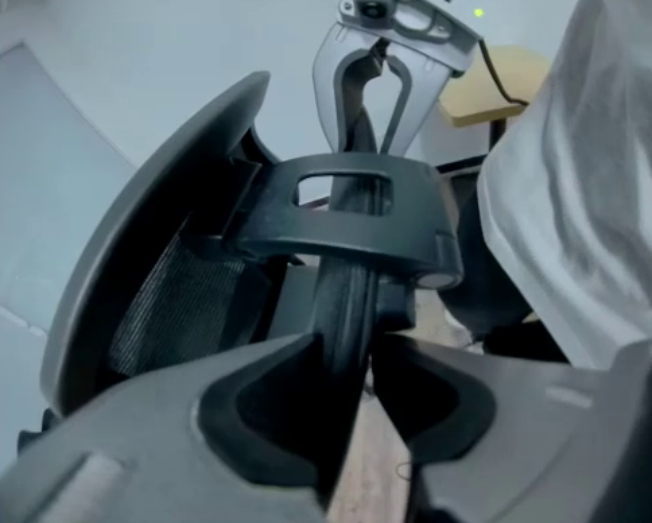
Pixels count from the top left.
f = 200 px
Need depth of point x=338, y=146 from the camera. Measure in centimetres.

14.5 cm

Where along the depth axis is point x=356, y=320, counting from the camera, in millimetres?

102 mm

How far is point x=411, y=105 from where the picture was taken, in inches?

4.5 in

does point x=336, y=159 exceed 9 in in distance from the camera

No

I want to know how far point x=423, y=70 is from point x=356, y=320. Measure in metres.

0.168 m

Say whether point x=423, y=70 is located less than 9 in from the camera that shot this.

Yes

